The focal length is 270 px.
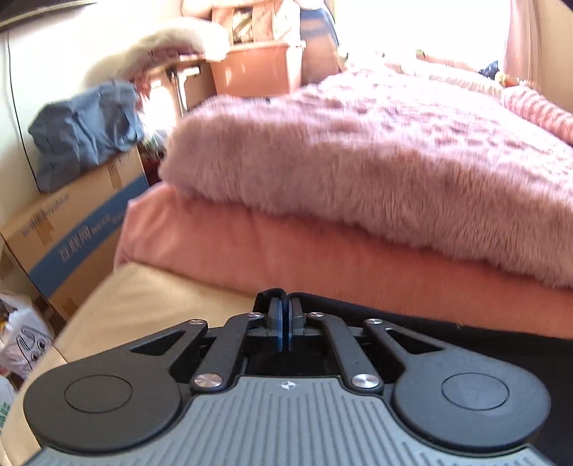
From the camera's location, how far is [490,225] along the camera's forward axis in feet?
0.71

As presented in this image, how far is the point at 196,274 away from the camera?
0.989 ft

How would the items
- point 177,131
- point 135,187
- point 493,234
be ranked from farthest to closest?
point 135,187 → point 177,131 → point 493,234

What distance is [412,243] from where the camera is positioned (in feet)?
0.82

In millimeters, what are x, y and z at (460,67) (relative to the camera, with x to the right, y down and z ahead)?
(1455, -1444, 1572)

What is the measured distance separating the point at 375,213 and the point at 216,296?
0.18 metres

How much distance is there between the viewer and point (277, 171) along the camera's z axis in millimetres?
271

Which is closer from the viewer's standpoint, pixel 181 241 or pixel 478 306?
pixel 478 306

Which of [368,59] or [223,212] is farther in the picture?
[368,59]

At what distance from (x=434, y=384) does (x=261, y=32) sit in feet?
5.46

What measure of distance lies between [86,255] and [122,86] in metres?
0.69

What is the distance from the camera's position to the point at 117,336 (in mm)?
220

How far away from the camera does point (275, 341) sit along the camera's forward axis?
0.10 m

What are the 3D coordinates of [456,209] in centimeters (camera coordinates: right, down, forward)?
(16.2, -2.8, 22.2)

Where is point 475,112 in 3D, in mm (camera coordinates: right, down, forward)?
(713, -484, 756)

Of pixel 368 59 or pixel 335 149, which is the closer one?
pixel 335 149

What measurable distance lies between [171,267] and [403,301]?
271 millimetres

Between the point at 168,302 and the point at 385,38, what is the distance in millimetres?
2355

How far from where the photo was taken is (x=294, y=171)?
0.869ft

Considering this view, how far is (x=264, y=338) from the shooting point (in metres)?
0.10

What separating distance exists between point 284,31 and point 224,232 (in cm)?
147.5

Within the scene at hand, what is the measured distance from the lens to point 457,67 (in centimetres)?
158.2

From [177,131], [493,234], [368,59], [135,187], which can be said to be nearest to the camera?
[493,234]
